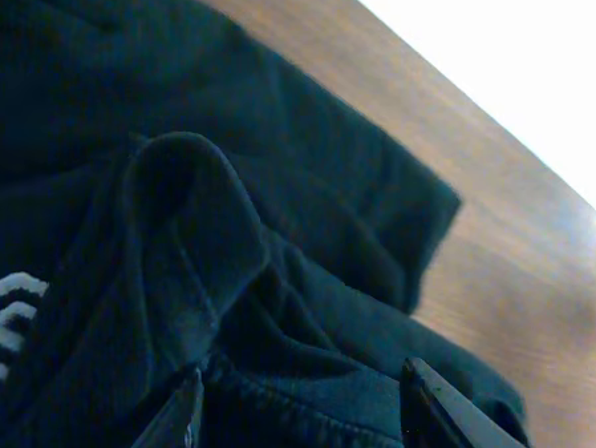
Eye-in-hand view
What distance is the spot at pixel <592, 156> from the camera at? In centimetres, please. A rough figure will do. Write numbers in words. Fifty centimetres.
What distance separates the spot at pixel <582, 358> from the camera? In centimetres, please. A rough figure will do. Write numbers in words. Fifty-three centimetres.
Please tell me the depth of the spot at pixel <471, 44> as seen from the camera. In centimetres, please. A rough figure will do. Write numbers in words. Thirty-eight centimetres.
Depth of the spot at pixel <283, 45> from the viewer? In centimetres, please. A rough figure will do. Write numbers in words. Thirty-one centimetres.
